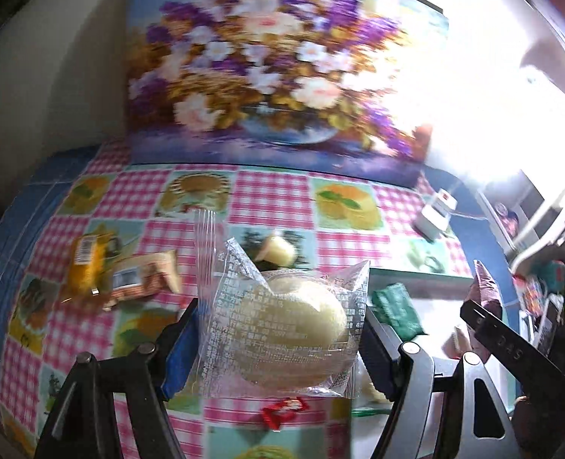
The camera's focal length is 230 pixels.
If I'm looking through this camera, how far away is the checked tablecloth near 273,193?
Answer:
36.0cm
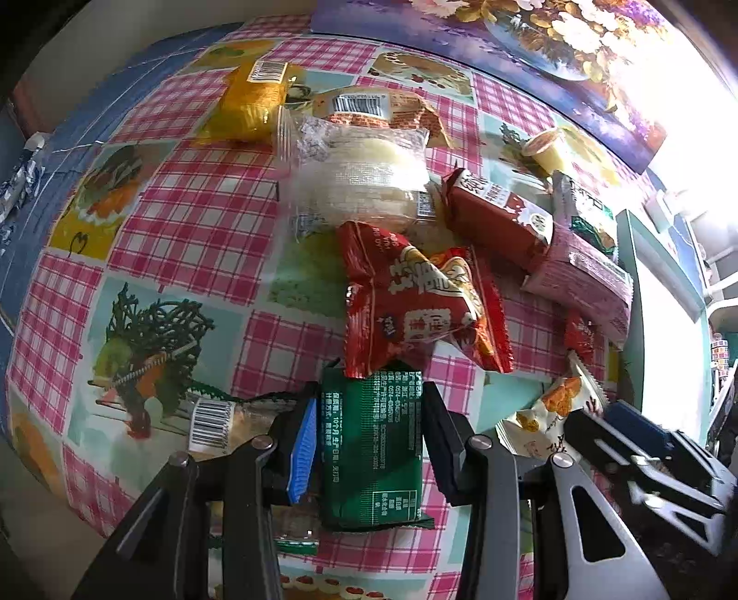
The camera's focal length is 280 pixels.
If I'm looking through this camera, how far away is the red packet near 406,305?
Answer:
10.4cm
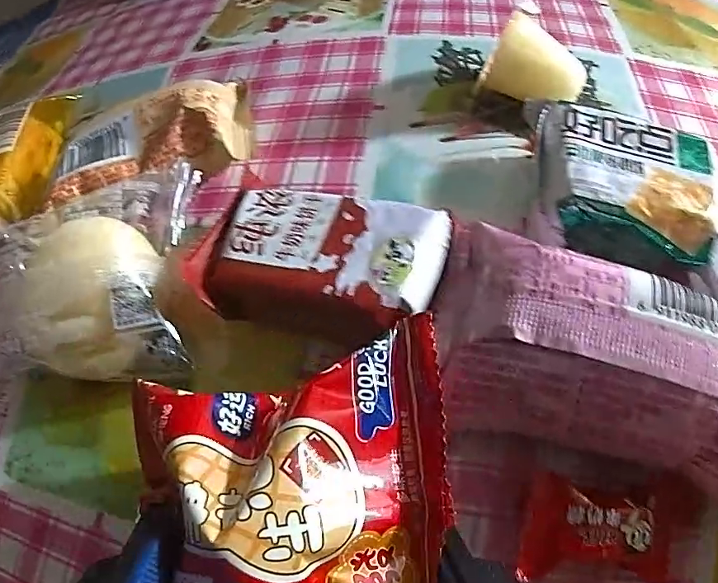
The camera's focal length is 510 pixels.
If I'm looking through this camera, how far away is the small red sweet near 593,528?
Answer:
10.1cm
